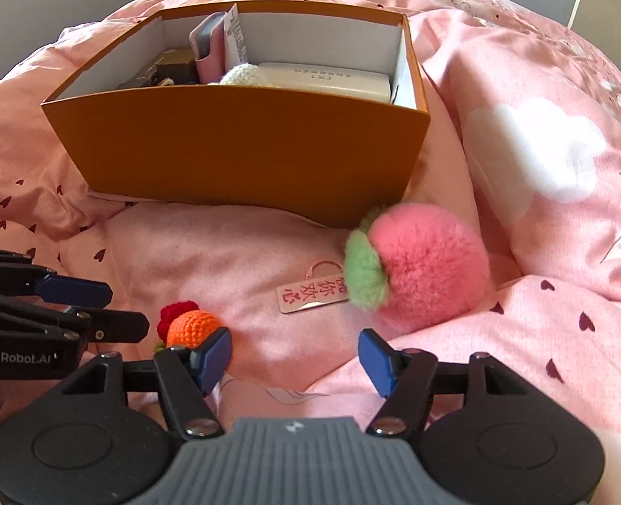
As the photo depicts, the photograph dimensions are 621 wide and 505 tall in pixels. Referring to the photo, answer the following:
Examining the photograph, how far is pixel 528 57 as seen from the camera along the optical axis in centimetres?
25.3

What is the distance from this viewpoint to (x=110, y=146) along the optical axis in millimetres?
210

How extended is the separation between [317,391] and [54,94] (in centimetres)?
31.8

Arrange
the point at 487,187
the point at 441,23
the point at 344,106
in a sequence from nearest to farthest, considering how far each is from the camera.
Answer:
the point at 344,106 → the point at 487,187 → the point at 441,23

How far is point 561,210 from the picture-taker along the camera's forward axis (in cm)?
17.9

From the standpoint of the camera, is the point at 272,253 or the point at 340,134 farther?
the point at 272,253

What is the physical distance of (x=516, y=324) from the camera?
13.7 centimetres

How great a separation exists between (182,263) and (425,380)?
202mm

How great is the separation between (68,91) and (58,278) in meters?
0.179

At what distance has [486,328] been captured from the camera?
0.139 meters

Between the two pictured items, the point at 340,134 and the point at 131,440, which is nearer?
the point at 131,440

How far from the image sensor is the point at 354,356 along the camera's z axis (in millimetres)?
195

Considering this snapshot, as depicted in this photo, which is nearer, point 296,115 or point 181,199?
point 296,115

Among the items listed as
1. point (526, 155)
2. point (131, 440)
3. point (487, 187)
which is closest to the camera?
point (131, 440)

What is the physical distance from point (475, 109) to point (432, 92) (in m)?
0.078

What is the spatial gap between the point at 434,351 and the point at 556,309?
7.3 cm

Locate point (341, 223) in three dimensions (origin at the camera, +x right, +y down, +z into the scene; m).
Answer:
(0.024, -0.023, 0.247)

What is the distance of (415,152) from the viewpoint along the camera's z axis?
17.5cm

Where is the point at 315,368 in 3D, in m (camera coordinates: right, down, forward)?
(0.004, 0.073, 0.194)

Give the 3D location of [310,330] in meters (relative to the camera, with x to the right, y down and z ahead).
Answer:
(0.000, 0.050, 0.201)

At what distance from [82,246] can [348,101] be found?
272mm

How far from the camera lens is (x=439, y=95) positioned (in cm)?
31.9

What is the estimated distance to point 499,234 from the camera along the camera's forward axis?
23.3cm
